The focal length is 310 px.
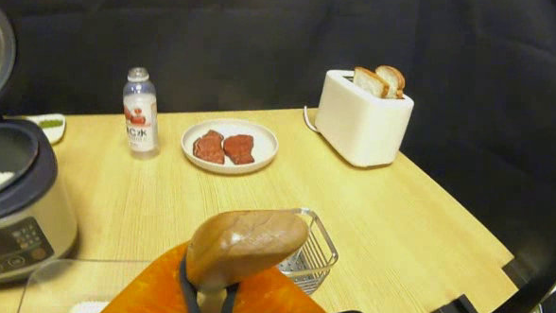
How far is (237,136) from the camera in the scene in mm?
675

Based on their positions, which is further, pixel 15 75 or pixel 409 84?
pixel 409 84

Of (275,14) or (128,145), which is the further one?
(275,14)

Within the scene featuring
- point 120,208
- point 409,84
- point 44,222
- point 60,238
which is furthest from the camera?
point 409,84

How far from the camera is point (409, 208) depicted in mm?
523

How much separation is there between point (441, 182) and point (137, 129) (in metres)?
0.896

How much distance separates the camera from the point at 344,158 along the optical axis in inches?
26.01

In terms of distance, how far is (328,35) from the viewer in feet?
2.609

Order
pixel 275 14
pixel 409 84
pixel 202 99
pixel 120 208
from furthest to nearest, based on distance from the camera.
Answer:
pixel 409 84 > pixel 202 99 > pixel 275 14 > pixel 120 208

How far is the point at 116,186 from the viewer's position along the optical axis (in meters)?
0.490

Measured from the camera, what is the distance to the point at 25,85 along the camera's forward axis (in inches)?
24.11

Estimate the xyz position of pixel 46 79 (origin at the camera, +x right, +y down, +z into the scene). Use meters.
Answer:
(-0.626, -0.221, 0.627)

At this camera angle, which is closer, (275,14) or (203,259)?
(203,259)

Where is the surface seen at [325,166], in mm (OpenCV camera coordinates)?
(100, 26, 627)

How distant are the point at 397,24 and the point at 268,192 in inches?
28.78

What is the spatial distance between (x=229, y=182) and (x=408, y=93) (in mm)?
715

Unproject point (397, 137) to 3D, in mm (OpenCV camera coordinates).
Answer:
(252, -35, 599)

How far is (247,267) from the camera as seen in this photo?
9.5cm

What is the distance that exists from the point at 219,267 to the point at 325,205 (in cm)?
44.2

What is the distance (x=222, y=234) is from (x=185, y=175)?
488mm

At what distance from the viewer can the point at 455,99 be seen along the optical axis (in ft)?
2.617

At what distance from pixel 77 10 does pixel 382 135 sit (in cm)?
78.5

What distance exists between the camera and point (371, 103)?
1.785 ft
